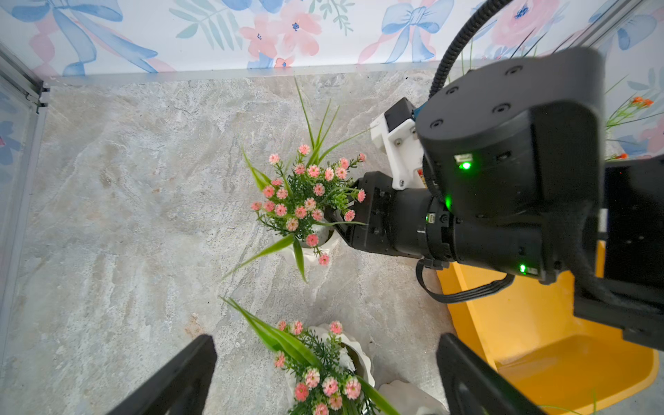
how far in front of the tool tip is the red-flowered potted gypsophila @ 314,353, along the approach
Roughly 5.6 centimeters ahead of the tips.
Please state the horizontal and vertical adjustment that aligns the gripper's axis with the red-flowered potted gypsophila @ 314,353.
Go 1.0 centimeters left and 9.2 centimeters down.
